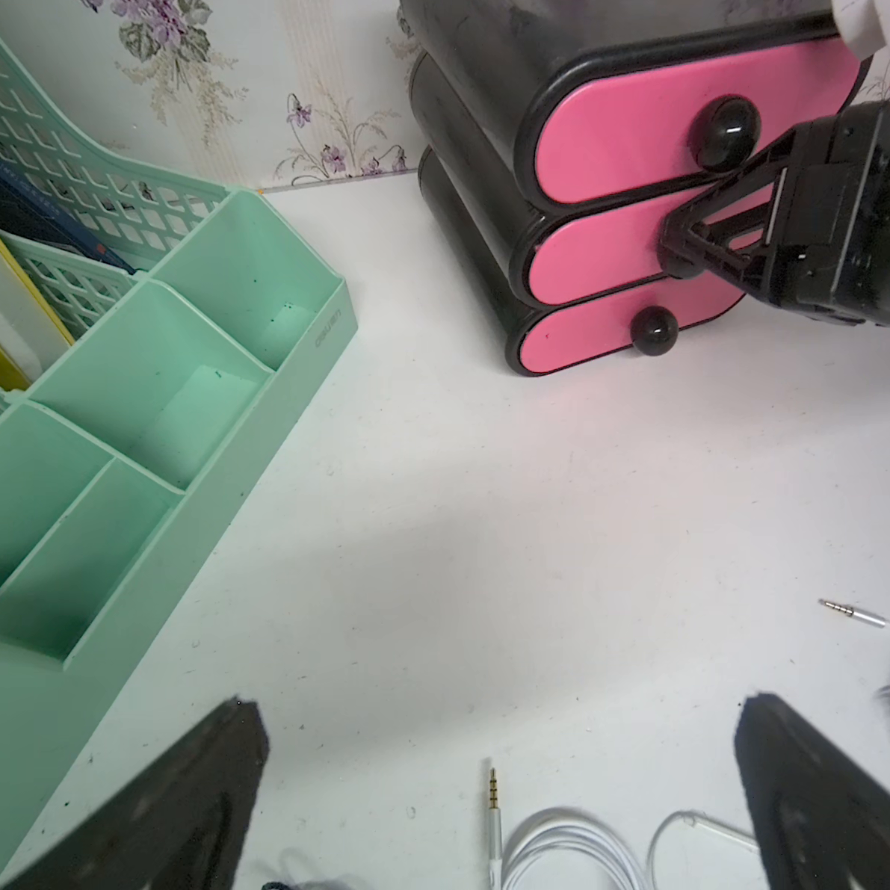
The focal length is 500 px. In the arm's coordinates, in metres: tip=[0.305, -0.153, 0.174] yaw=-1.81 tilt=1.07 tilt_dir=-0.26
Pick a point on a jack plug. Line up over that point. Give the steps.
Jack plug: at (493, 807)
Where the gripper would land: (487, 770)
Offset right in the picture: about 0.002 m
Offset up in the picture: about -0.014 m
Picture right, in the arm's axes = (cos(yaw), sin(yaw)) = (cos(-1.81), sin(-1.81)) = (-0.237, -0.972)
Picture up, in the arm's axes = (-sin(yaw), cos(yaw)) = (0.972, -0.237)
Move = offset right * picture right + offset up * picture up = 0.002 * (-0.237, -0.972) + (-0.014) * (0.972, -0.237) = (-0.014, 0.001) m
New position = tip + move = (0.305, -0.153) + (-0.014, 0.001) = (0.291, -0.152) m
Distance to move = sqrt((-0.014)^2 + 0.001^2) = 0.014 m
Lined up to begin with (within 0.02 m)? 0.014 < 0.02, so yes
